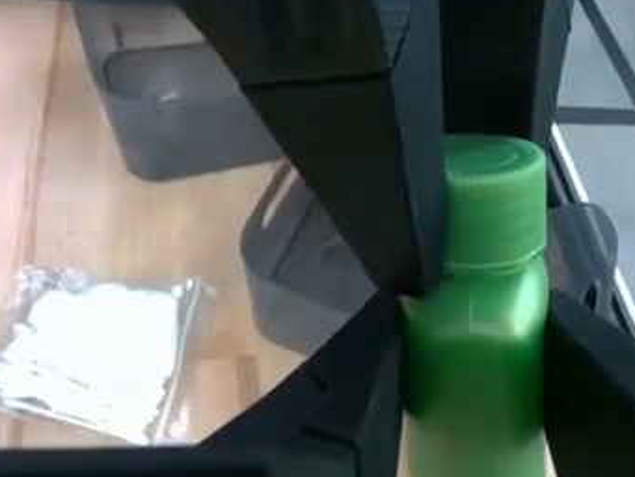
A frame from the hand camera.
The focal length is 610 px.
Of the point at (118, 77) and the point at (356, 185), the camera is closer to the point at (356, 185).
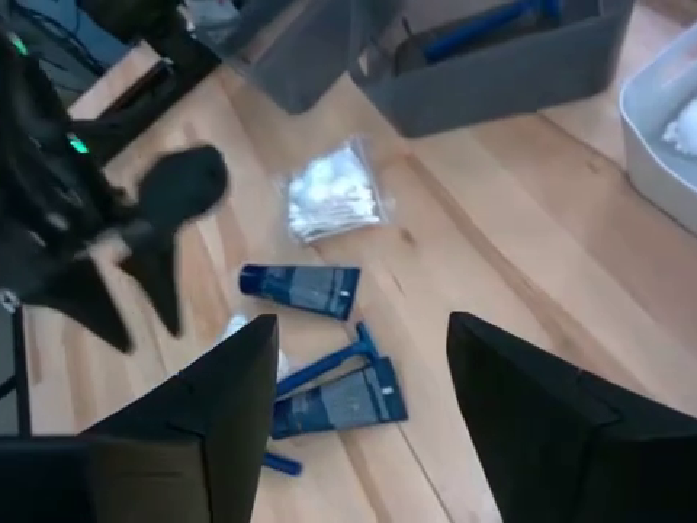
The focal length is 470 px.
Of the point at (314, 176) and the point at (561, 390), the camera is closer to the point at (561, 390).
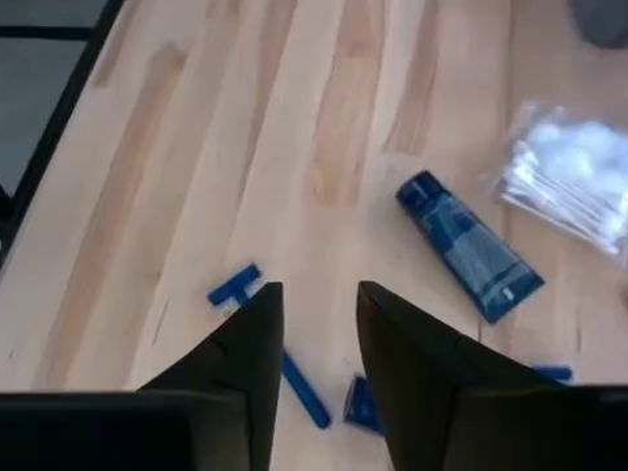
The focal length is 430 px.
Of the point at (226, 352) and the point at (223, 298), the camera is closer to the point at (226, 352).
